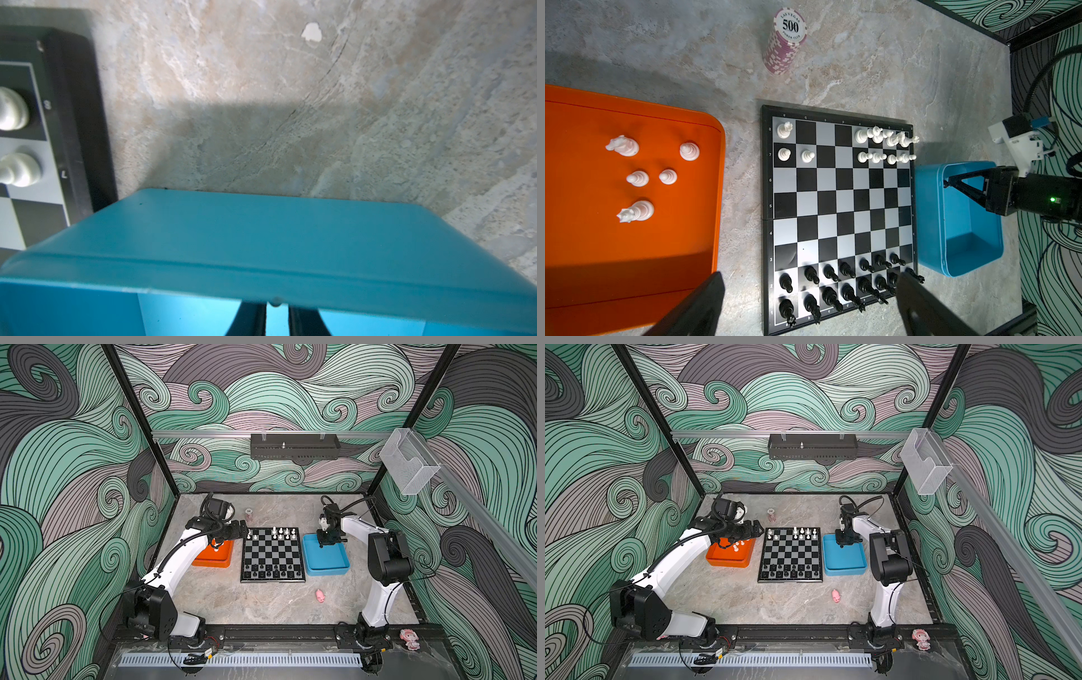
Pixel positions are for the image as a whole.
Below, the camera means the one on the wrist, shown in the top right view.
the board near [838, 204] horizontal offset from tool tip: 0.05 metres right
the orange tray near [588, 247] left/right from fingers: 0.22 metres left
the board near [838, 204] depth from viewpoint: 0.29 metres
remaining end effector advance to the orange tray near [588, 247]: 0.08 metres
